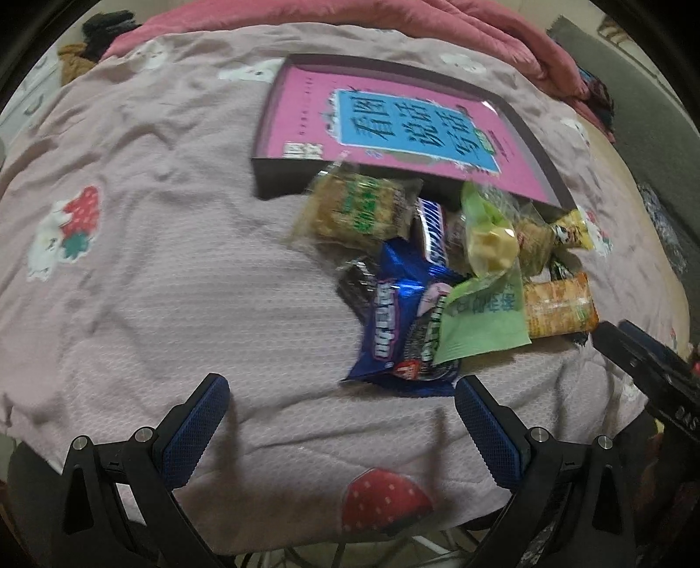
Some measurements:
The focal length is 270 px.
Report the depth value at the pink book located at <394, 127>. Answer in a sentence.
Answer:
Its depth is about 8.7 in.
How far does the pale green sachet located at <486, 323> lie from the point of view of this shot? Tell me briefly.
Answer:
Somewhere near 5.4 in.
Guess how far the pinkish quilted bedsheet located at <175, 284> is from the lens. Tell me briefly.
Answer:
Close to 5.1 in.
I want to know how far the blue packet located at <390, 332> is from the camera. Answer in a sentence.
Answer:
The depth is 4.6 in.
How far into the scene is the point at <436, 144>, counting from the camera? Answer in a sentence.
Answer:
It's 8.6 in away.
